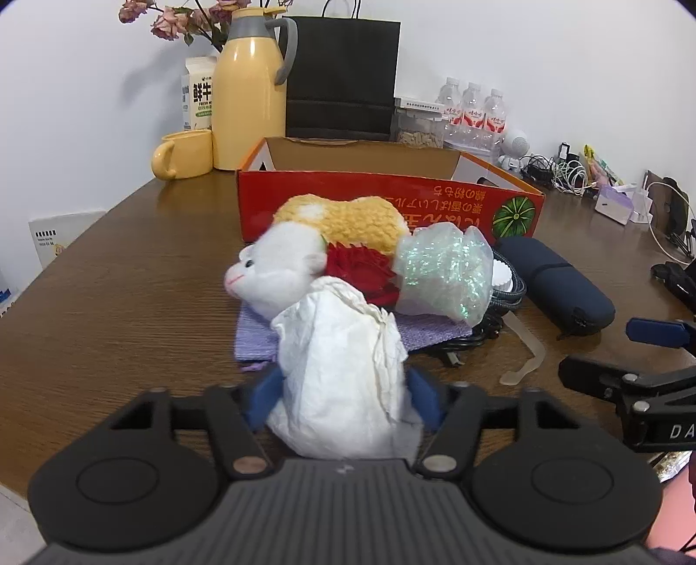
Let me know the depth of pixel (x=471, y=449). 0.065m
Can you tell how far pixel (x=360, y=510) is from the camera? 0.047m
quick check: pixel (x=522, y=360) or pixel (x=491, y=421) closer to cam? pixel (x=491, y=421)
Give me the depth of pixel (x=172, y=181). 0.491m
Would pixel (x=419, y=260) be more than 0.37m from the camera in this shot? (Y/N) N
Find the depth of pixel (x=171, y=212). 0.369m
